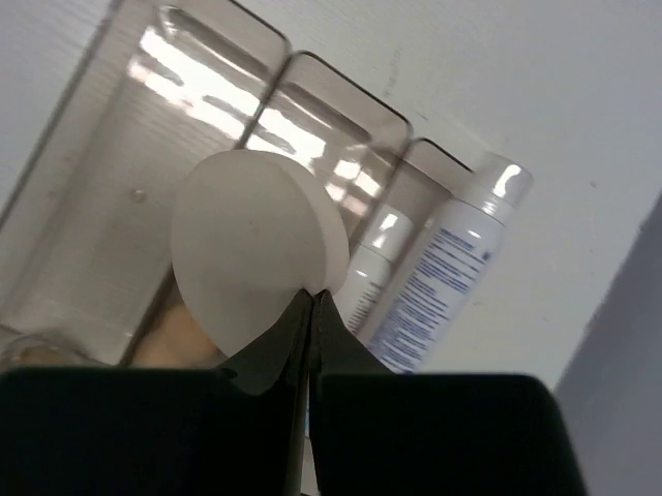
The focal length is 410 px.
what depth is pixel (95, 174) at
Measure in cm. 24.3 cm
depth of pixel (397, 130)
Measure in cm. 24.4 cm
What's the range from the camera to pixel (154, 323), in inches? 10.5 in
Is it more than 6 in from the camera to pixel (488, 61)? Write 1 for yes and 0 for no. 1
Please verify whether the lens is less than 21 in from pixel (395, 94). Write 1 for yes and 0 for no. 1
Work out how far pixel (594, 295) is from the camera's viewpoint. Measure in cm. 37.0 cm
